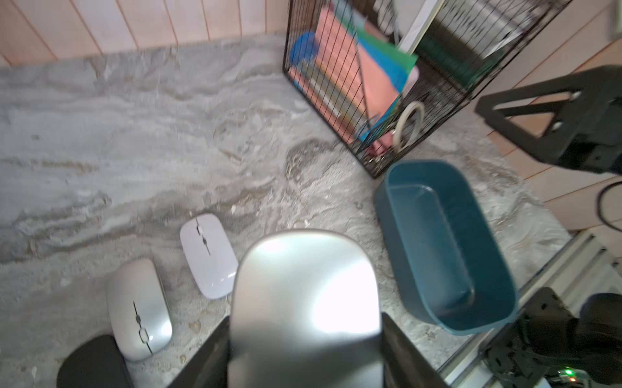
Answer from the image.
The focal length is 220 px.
<question>From the camera's viewpoint, is the storage box seen at column 438, row 242 closer in than the black mouse seen at column 94, row 363? Write 1 for yes and 0 for no.</question>
<answer>0</answer>
<question>Need depth of the silver mouse seen at column 303, row 288 from the camera.</question>
<answer>75 millimetres</answer>
<question>Let me check the distance from the black mouse seen at column 94, row 363 to the storage box seen at column 438, row 242.</question>
<answer>502 millimetres</answer>
